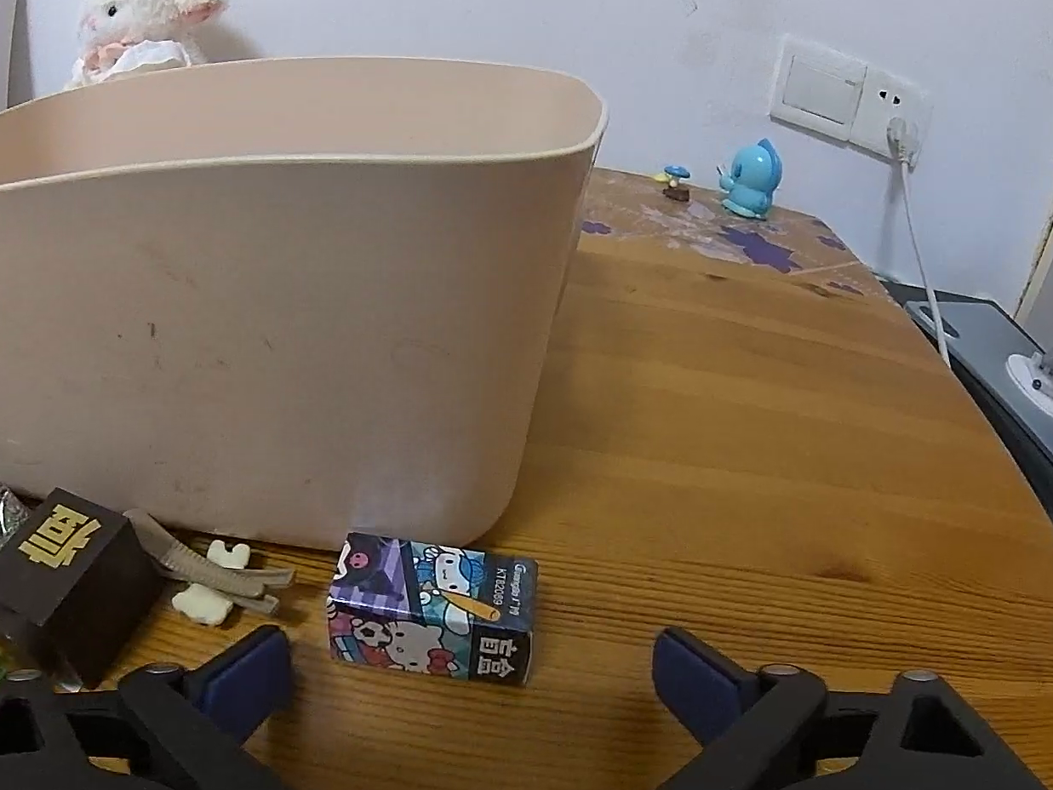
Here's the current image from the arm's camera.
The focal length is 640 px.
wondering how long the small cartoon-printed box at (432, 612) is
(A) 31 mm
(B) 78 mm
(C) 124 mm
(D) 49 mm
D
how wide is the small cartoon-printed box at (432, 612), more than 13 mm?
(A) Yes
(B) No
A
